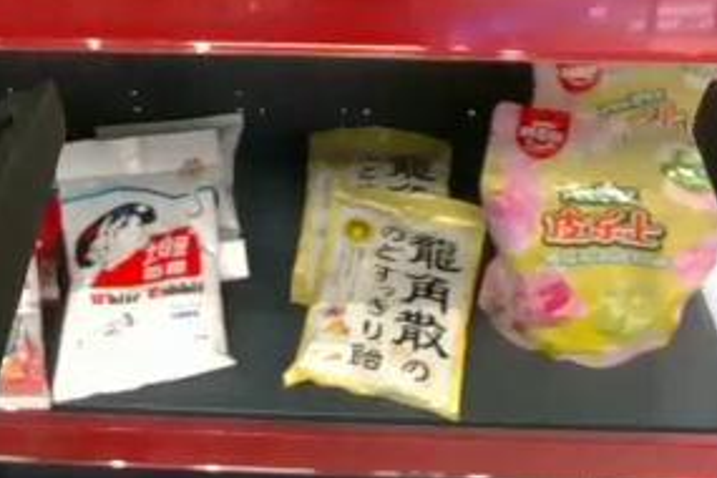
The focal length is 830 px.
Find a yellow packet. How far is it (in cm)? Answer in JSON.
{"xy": [393, 290], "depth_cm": 64.5}
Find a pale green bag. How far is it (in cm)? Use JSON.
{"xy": [605, 227], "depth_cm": 55.8}
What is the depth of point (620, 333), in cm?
60.4
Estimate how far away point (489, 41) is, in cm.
31.1
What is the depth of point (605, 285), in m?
0.581
